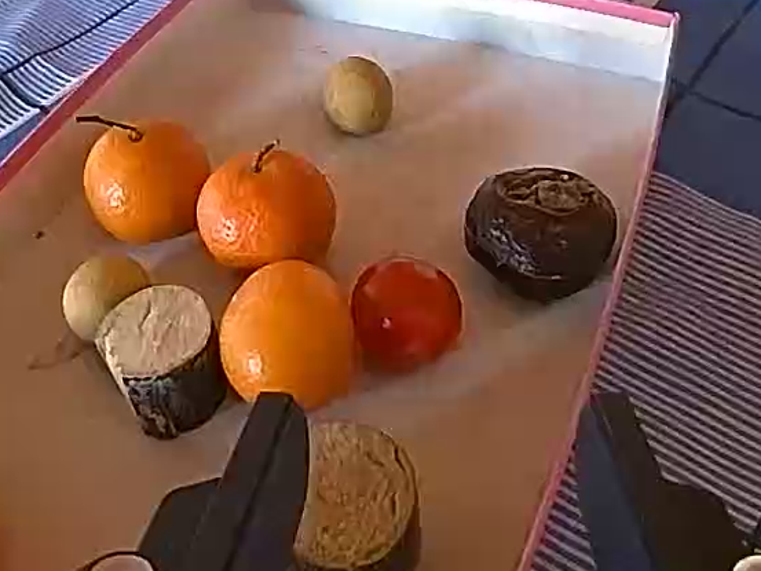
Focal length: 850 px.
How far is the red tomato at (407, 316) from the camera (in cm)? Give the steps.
Actual size ≈ 3.0 cm
Edges: (394, 256), (419, 369)
Size in pixels = √((419 - 394)² + (369 - 256)²) = 116 px
Distance = focal length · actual size / size in pixels = 850 · 3.0 / 116 = 22.0 cm
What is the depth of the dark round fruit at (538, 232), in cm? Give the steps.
Actual size ≈ 4.0 cm
Edges: (497, 281), (585, 177)
Size in pixels = √((585 - 497)² + (281 - 177)²) = 136 px
Distance = focal length · actual size / size in pixels = 850 · 4.0 / 136 = 25.0 cm
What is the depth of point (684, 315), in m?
0.237
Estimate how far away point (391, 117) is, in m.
0.302
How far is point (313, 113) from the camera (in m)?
0.306
